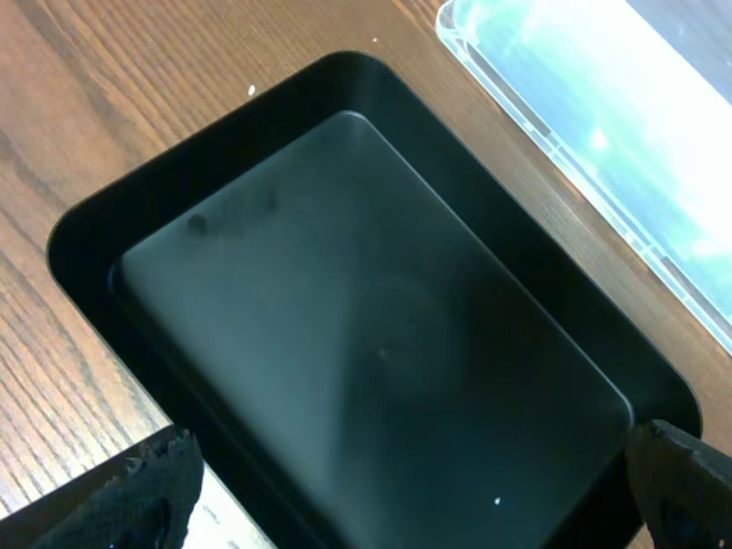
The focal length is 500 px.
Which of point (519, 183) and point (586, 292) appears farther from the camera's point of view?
point (519, 183)

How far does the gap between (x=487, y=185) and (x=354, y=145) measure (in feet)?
0.27

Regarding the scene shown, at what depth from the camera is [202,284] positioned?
257 mm

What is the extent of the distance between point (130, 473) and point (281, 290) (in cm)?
18.2

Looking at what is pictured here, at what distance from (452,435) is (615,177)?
0.616ft

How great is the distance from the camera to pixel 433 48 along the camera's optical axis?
31.9cm

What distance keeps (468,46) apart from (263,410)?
255 millimetres

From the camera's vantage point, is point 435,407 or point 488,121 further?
point 488,121

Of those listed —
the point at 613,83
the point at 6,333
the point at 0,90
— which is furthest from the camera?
the point at 613,83

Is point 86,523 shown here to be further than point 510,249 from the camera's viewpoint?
No

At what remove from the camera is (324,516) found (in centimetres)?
23.1

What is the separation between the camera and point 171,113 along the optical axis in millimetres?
284

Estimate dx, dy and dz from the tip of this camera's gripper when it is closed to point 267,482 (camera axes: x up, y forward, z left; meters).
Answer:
(-0.062, 0.138, 0.053)

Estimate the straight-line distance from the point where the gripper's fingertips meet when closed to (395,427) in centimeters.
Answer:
15.6

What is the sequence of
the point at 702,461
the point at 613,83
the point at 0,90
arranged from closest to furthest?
1. the point at 702,461
2. the point at 0,90
3. the point at 613,83

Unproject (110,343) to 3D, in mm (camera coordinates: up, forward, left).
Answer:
(-28, 211, 104)

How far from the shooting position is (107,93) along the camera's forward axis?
28.3cm

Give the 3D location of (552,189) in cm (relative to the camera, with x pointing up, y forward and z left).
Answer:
(5.2, 29.7, -11.6)

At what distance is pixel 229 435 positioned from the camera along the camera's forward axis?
23.7 cm

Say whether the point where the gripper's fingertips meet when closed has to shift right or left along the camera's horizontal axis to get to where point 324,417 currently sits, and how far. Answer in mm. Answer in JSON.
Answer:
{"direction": "left", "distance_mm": 28}

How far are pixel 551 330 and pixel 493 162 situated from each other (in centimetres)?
10.7

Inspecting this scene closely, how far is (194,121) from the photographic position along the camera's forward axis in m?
0.28

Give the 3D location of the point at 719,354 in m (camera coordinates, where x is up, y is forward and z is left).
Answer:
(-0.048, 0.278, -0.212)

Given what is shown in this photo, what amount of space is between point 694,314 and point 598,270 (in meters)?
0.07

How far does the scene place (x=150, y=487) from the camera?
8.5 centimetres

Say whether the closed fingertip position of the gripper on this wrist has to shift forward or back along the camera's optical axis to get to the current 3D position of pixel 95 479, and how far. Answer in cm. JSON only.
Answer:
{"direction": "back", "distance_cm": 1.9}

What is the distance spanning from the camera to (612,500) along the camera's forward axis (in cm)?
23.4
